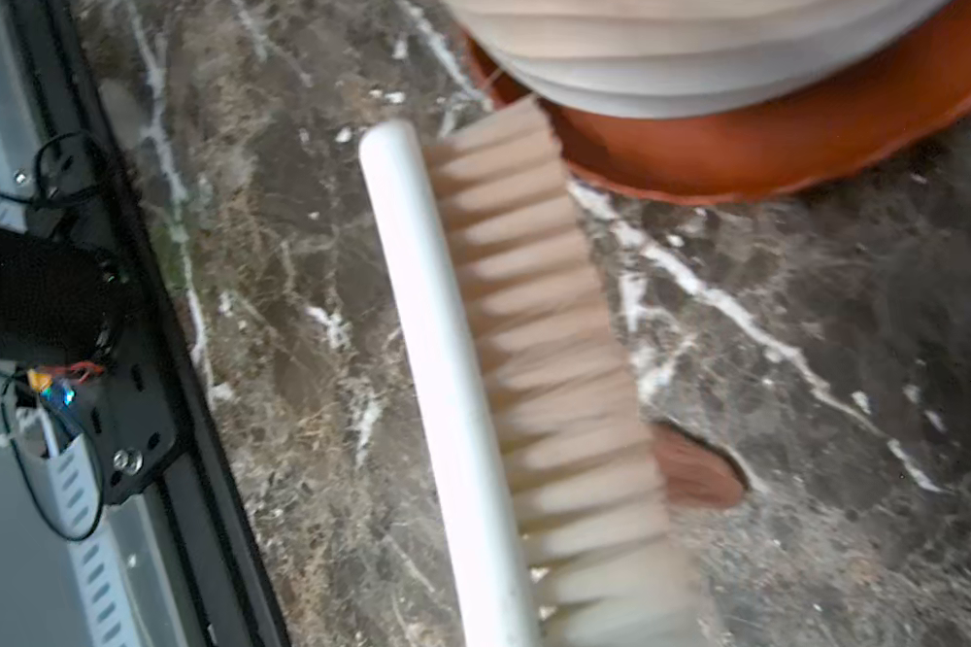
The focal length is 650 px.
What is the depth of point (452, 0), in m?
0.159
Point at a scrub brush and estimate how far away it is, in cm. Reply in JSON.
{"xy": [490, 181], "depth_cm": 10.0}
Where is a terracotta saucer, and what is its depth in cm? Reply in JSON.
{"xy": [756, 153], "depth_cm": 19.9}
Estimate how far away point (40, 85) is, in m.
0.429
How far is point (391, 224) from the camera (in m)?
0.093
